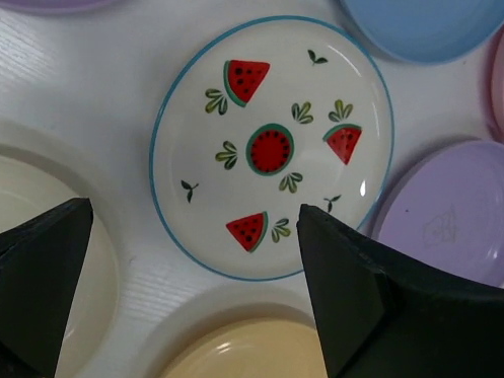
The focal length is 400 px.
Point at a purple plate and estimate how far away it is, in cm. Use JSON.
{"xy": [456, 215], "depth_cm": 40.1}
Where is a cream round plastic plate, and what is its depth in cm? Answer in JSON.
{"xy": [274, 122], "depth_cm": 31.0}
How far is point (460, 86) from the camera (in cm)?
36.2
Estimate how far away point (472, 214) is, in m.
0.407
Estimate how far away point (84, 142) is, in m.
0.270
